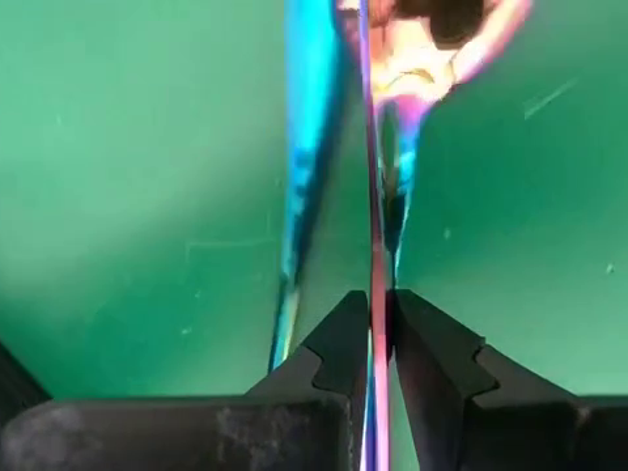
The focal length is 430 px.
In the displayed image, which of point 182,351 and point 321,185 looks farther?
point 182,351

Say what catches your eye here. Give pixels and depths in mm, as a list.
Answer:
- spoon bowl [441, 41]: 99 mm

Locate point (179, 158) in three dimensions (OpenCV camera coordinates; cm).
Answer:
(-3.8, -2.2, 12.4)

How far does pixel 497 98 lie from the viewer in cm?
10.2

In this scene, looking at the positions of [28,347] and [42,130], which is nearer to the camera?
[42,130]

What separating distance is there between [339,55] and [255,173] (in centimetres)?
3.9

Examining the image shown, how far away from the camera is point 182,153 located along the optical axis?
123 mm

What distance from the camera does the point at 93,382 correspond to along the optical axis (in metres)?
0.16

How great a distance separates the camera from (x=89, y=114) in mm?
124

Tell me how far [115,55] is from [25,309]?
0.10 metres

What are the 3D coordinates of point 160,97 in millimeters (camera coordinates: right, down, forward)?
(-42, -38, 119)

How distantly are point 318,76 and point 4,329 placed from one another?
14.4 cm

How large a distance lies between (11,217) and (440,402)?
0.469 feet

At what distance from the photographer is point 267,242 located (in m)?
0.13

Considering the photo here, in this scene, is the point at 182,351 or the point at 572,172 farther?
the point at 182,351

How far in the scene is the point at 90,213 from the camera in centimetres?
13.5

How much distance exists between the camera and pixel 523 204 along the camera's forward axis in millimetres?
109

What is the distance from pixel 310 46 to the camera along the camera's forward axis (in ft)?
0.35
